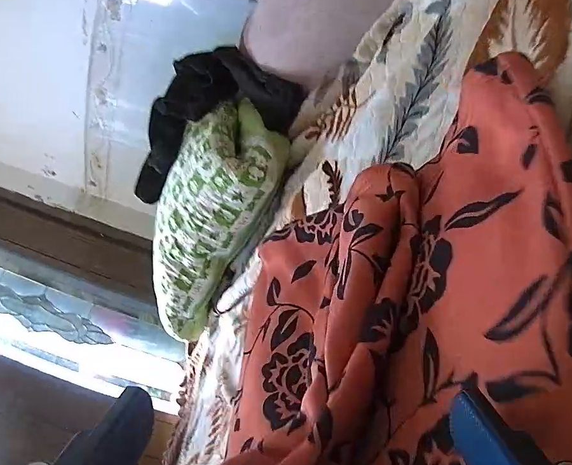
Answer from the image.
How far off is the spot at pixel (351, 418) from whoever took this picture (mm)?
I'd say 160 mm.
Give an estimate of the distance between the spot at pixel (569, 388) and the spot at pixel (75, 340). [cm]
Roughly 133.9 cm in a straight line.
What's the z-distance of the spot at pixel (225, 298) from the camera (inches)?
Somewhere near 27.1 in.
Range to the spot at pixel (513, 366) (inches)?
It's roughly 4.2 in from the lens.
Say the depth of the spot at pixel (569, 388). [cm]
Close to 8.4 cm.
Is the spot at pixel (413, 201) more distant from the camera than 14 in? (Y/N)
N.
